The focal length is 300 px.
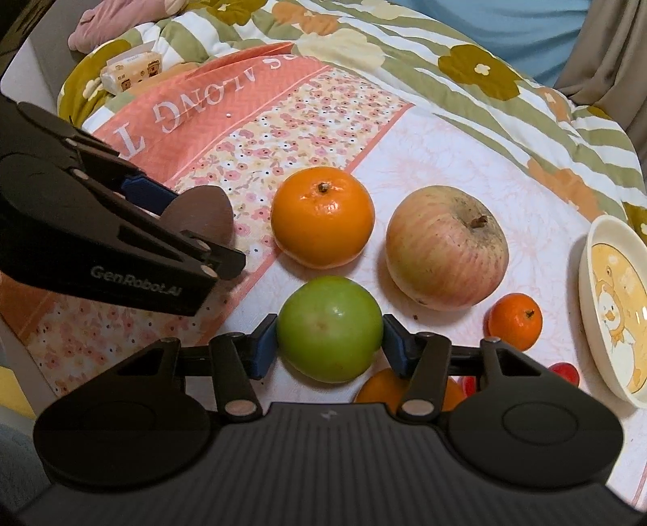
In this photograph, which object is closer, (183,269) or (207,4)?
(183,269)

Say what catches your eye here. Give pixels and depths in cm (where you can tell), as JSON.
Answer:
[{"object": "tissue pack", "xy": [131, 73], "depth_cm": 49.8}, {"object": "small mandarin", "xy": [515, 321], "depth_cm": 15.3}, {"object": "big reddish-yellow apple", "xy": [447, 247], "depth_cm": 13.4}, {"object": "green apple", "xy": [329, 327], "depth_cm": 11.3}, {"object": "cream bowl", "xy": [586, 283]}]

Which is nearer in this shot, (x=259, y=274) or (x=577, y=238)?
(x=259, y=274)

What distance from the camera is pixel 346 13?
2.773 feet

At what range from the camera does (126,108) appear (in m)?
0.18

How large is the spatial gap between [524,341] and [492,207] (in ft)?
0.41

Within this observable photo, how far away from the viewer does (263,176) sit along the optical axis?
218mm

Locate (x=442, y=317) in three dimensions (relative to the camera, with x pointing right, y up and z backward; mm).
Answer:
(72, -42, -179)

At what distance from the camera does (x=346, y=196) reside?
0.16 m

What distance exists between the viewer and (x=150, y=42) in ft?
1.66

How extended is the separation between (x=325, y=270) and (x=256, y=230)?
0.05 m

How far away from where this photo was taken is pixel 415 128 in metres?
0.27

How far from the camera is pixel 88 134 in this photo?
126 millimetres

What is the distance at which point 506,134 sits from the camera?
1.910ft

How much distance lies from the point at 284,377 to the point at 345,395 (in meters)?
0.04

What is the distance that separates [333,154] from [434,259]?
138 millimetres

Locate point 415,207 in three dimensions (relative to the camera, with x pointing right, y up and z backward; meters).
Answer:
(0.045, 0.022, -0.150)

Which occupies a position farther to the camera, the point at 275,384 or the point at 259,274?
the point at 259,274
